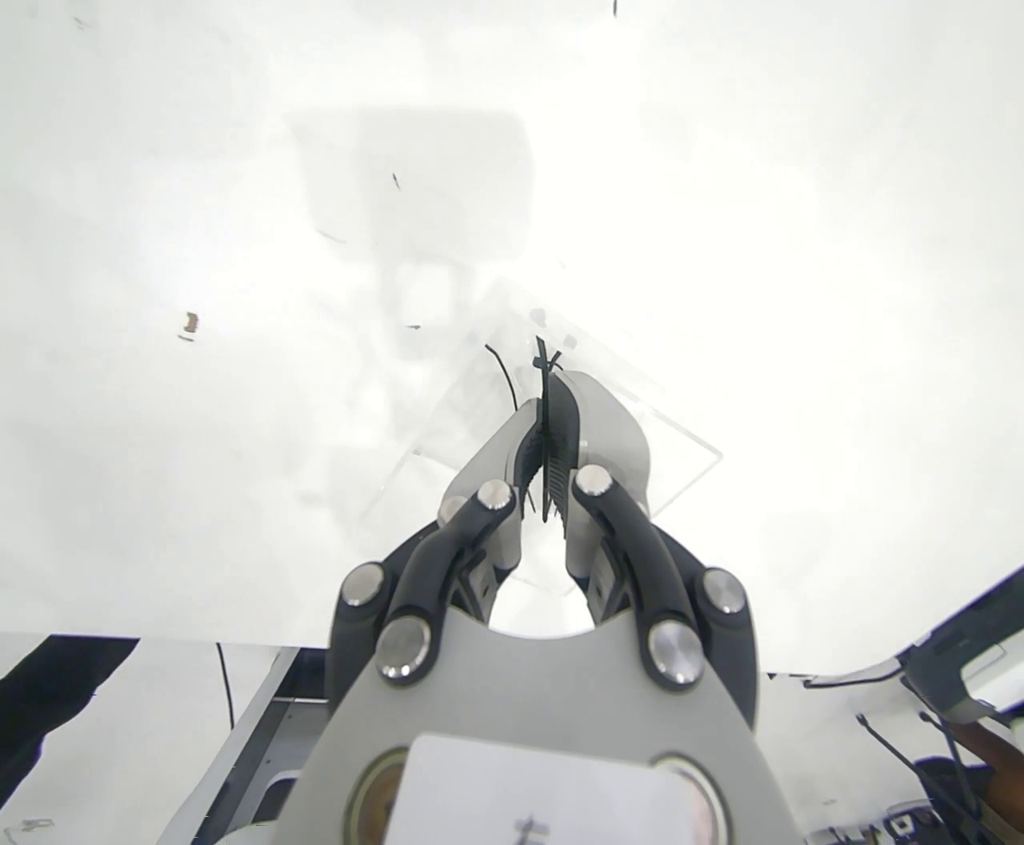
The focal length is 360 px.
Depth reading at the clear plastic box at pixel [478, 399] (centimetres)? 15.0
